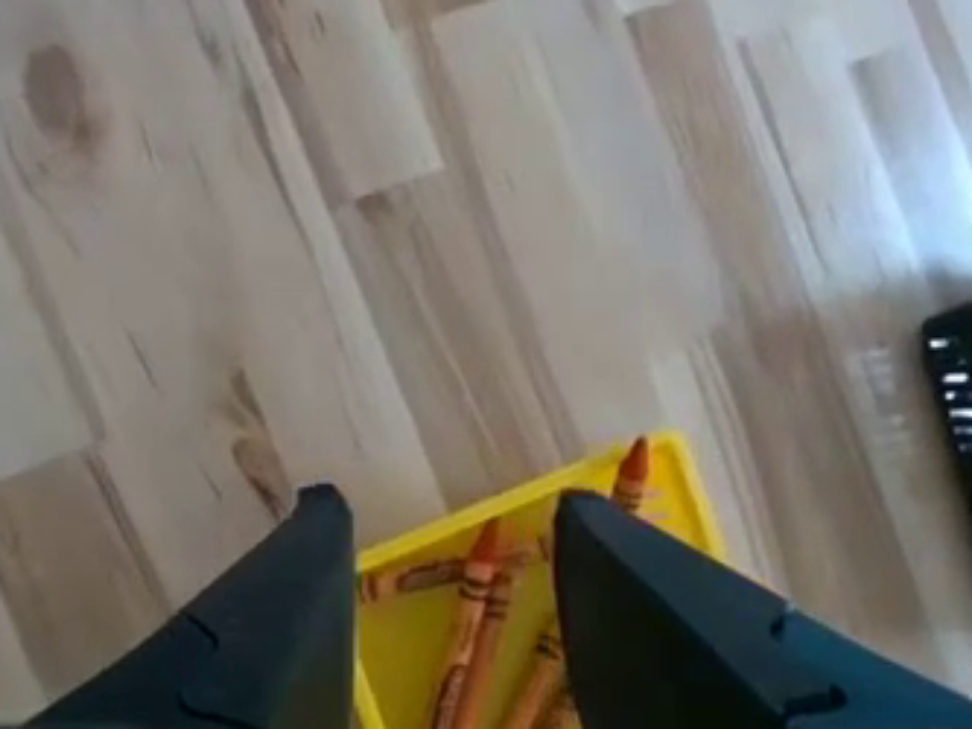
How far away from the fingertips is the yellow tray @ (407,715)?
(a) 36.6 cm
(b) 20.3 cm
b

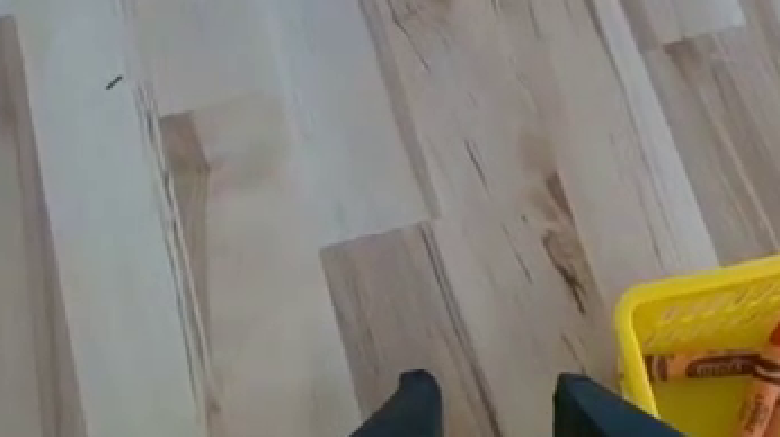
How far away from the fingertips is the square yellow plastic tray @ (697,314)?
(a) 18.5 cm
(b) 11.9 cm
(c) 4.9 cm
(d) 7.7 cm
b

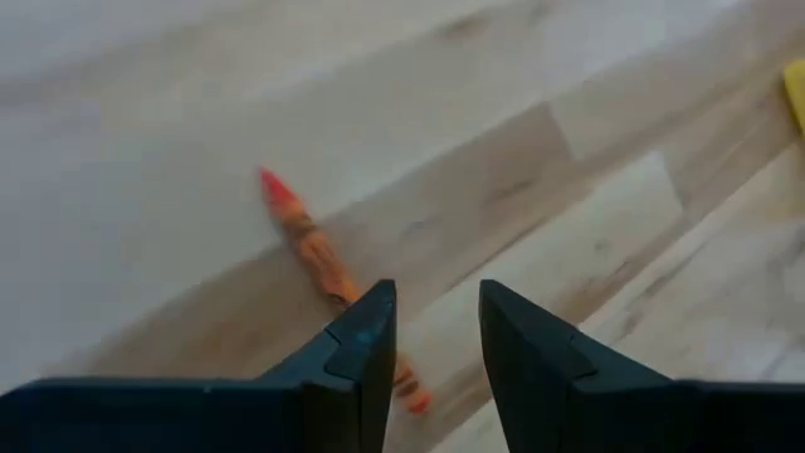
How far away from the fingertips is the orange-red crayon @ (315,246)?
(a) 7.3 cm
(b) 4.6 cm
b

